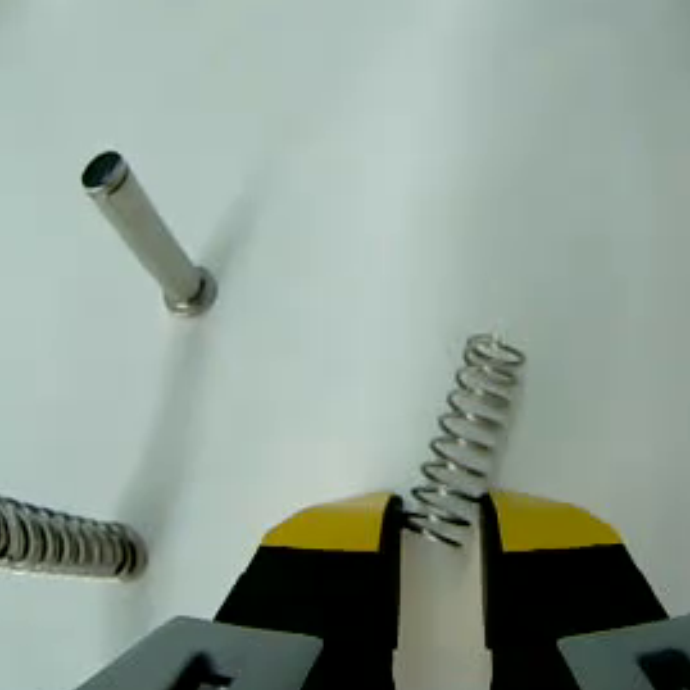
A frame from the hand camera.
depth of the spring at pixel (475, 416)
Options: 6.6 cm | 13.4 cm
13.4 cm
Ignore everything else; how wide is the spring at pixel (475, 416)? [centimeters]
1.6 cm
